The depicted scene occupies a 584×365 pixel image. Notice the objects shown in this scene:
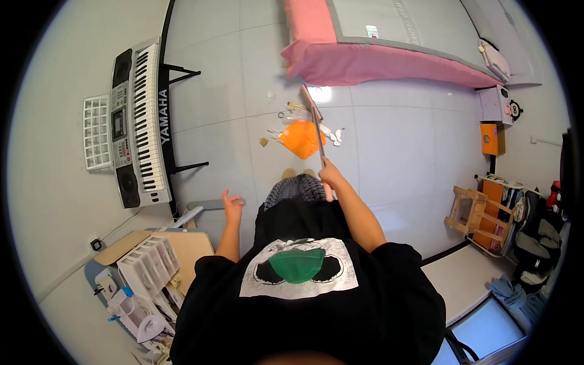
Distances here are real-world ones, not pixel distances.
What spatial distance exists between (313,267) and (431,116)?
163.4 cm

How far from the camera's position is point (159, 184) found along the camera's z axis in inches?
30.69

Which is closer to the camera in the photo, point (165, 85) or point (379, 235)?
point (379, 235)

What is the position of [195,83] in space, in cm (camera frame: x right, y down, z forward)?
(-84.1, -81.2, 134.0)

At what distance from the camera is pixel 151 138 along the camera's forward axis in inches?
29.00

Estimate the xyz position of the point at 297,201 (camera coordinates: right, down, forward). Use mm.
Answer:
(19, 85, 611)

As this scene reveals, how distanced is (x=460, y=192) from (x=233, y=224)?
2107 mm

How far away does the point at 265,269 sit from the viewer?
0.258m

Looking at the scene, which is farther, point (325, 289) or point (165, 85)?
point (165, 85)

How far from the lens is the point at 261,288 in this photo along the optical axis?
0.721ft

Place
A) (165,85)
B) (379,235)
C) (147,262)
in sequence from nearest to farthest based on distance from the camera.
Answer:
(379,235) → (147,262) → (165,85)

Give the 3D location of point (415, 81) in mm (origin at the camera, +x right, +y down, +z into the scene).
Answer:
(1027, -780, 1146)

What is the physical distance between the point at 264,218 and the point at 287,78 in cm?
101.6

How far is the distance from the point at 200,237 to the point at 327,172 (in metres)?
0.632

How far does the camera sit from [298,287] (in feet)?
0.752

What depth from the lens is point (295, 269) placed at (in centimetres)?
25.7

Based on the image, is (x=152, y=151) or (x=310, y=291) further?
(x=152, y=151)

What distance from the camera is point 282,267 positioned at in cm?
26.3

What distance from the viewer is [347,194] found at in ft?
1.590

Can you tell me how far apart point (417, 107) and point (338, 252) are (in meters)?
1.473

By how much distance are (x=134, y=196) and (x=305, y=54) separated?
127.8 centimetres

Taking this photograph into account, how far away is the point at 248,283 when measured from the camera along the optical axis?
232 millimetres

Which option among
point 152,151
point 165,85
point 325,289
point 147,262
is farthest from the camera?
point 165,85
